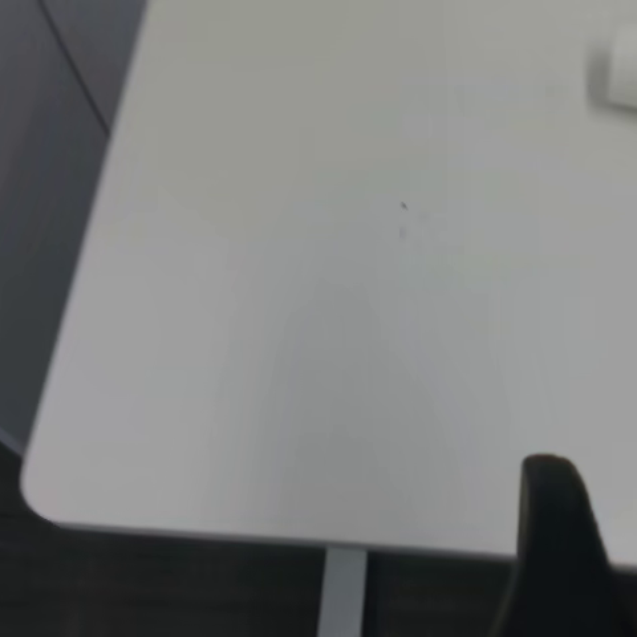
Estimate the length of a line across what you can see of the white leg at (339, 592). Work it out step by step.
Physical size ≈ 6.2 cm
Endpoints: (323, 591), (364, 595)
Size in pixels = sqrt((364 - 323)^2 + (595 - 591)^2) = 41 px
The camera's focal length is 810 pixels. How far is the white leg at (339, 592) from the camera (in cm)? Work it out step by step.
Distance from the camera = focal length * physical size / size in pixels = 810 * 6.2 / 41 = 122.5 cm
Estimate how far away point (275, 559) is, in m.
1.27
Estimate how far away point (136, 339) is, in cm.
53.5
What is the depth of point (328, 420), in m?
0.51
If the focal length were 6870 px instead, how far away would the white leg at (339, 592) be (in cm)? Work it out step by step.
Distance from the camera = focal length * physical size / size in pixels = 6870 * 6.2 / 41 = 1038.9 cm
